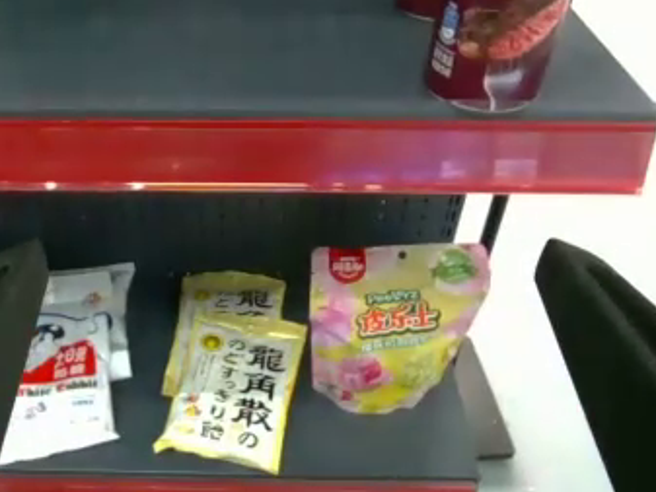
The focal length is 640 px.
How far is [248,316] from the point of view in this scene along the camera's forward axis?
0.795m

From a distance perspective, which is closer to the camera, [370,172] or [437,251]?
[370,172]

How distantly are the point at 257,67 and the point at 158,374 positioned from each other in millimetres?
454

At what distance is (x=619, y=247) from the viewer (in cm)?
200.9

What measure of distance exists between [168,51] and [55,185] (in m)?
0.123

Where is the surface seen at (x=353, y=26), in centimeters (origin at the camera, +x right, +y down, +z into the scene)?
(1.5, -15.4, 47.0)

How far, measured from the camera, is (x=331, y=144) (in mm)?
371

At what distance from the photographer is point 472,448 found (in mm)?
726

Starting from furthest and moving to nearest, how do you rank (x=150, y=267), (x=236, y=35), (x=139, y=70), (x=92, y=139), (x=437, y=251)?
(x=150, y=267) > (x=437, y=251) > (x=236, y=35) > (x=139, y=70) > (x=92, y=139)

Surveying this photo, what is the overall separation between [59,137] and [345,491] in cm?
48.2

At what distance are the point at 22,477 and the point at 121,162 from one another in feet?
1.465

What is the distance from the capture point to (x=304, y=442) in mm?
701

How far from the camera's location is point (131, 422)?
68.8 cm

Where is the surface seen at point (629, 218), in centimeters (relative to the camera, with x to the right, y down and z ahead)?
(89.3, -7.8, 210.5)

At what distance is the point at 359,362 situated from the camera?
0.692m

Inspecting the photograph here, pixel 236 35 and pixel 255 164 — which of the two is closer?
pixel 255 164

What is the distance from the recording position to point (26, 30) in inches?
17.41

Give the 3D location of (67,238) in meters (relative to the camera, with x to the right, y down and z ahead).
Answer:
(-0.343, -0.011, 0.815)

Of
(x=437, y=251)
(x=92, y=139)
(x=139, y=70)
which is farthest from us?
(x=437, y=251)

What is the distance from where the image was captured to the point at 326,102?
0.373 m

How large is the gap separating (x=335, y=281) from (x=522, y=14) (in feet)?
1.096

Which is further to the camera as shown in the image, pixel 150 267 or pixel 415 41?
pixel 150 267

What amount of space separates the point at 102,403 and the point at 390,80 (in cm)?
48.1
